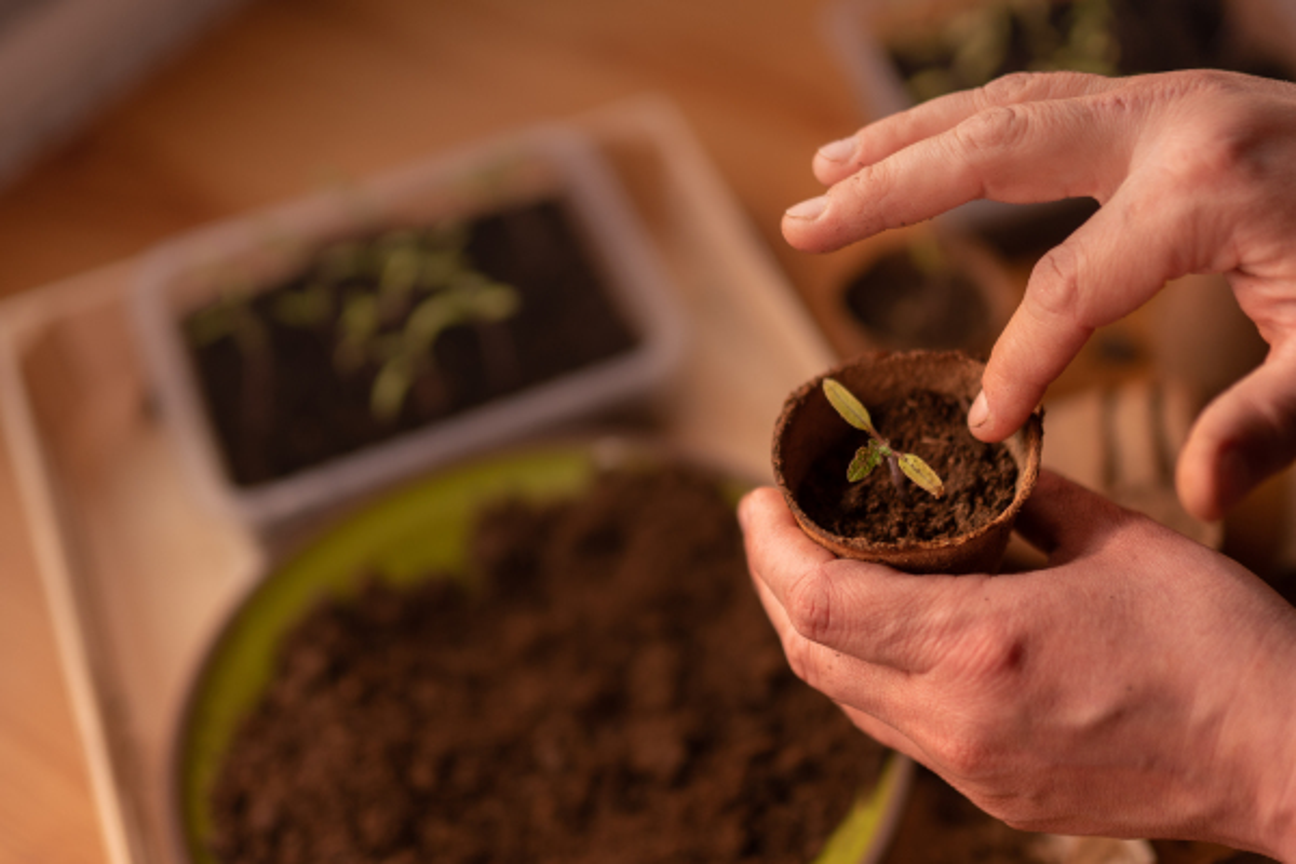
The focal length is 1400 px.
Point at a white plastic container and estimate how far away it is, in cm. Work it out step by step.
Location: (385, 210)
Opposite edges: (152, 379), (653, 249)
Span in pixels = sqrt((653 - 152)**2 + (379 - 249)**2) = 518 px
Actual span ~ 18.6 cm
Distance from the camera = focal length * actual span / span in pixels = 1400 * 18.6 / 518 = 50.3 cm
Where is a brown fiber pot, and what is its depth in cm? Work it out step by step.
Location: (880, 387)
Opposite edges: (793, 392), (1011, 525)
Span in pixels = sqrt((1011 - 793)**2 + (525 - 392)**2) = 255 px
Actual span ~ 5.5 cm
Distance from the camera = focal length * actual span / span in pixels = 1400 * 5.5 / 255 = 30.2 cm
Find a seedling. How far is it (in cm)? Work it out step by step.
Location: (878, 446)
Opposite edges: (824, 379), (938, 497)
Span in pixels = sqrt((938 - 824)**2 + (497 - 379)**2) = 164 px
Actual span ~ 3.4 cm
Distance from the camera = focal length * actual span / span in pixels = 1400 * 3.4 / 164 = 29.0 cm
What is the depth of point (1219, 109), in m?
0.269
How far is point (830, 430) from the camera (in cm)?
30.5
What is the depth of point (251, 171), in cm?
56.9
